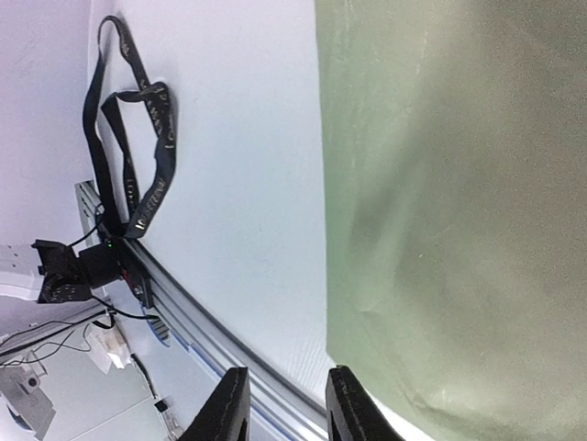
Prompt: Give me the in-plane correction for aiming the gripper at the long black ribbon at x=153, y=94. (Unit: cm) Round it.
Response: Left 12 cm, up 8 cm

Prompt: How far must the end effector move forward until its tips are level with the long black ribbon at x=153, y=94 in cm? Round it.
Response: Roughly 21 cm

